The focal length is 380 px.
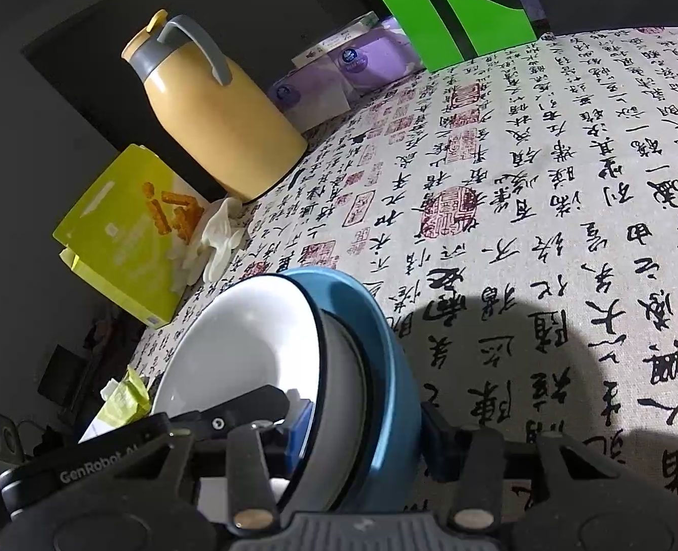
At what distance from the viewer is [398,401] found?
4.11 inches

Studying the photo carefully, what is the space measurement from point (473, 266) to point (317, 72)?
0.51 metres

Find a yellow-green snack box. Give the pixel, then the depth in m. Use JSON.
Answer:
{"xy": [122, 229], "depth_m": 0.455}

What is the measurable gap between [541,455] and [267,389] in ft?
0.39

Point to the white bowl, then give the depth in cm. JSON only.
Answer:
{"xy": [248, 340], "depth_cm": 17.2}

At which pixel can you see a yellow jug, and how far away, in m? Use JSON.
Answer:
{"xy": [213, 118], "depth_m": 0.476}

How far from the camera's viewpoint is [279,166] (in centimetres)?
53.8

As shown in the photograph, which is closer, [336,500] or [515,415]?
[336,500]

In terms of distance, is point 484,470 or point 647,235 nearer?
point 484,470

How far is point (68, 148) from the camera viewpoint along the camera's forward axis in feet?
6.89

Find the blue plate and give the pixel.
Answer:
(385,361)

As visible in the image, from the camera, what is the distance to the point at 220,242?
476 mm

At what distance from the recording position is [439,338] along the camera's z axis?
20.6 cm

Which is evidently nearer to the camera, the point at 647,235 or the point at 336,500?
the point at 336,500

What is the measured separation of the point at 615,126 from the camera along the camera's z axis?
0.22 meters

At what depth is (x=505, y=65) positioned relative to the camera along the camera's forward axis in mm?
395

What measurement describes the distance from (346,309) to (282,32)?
3.03 metres

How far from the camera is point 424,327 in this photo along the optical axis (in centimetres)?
21.7

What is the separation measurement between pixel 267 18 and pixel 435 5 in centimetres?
261.8

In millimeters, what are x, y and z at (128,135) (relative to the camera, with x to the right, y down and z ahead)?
(-1681, -1158, 2509)

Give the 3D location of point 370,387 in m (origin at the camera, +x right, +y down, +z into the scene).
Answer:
(0.010, 0.037, 0.122)
